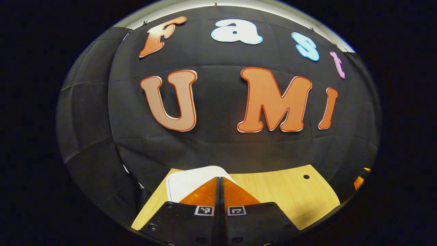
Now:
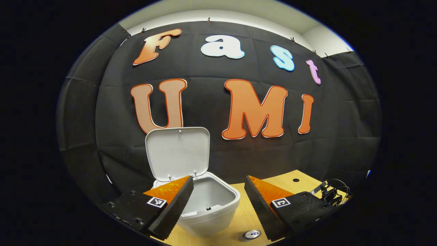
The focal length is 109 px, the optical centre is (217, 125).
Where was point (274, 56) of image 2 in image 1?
[297, 44]
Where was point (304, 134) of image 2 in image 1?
[323, 129]
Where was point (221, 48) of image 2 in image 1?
[234, 32]
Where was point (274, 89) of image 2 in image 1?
[297, 80]
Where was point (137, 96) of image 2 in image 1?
[147, 89]
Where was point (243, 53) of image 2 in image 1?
[261, 38]
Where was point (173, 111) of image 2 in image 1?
[185, 103]
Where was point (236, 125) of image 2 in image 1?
[252, 117]
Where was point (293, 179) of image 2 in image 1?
[303, 176]
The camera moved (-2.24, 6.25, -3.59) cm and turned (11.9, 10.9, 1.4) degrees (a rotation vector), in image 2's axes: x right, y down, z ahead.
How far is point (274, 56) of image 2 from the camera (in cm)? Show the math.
In image 1: (297, 44)
Lens distortion: too large to triangulate
Depth ≈ 51.0 cm
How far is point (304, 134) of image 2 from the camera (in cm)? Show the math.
In image 1: (323, 129)
Lens distortion: too large to triangulate
Depth ≈ 62.2 cm
